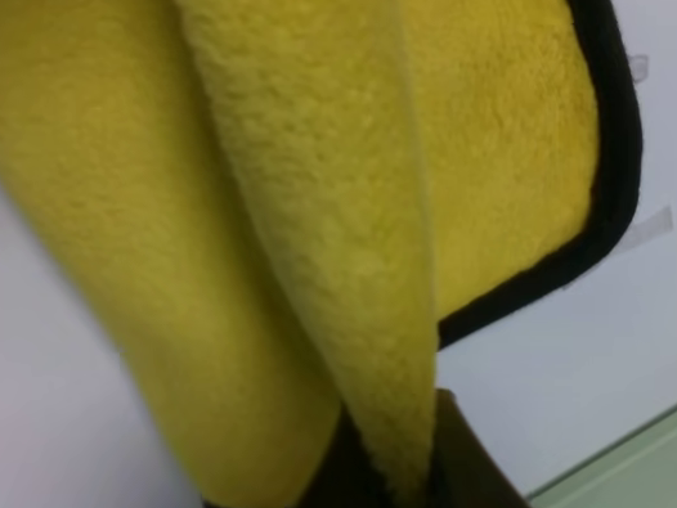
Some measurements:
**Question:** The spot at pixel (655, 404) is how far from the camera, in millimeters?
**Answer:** 259

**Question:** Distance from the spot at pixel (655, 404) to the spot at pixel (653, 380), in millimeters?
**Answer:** 9

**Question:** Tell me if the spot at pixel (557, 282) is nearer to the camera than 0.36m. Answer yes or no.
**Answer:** yes

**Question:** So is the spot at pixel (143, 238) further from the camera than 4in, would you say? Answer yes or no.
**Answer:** yes

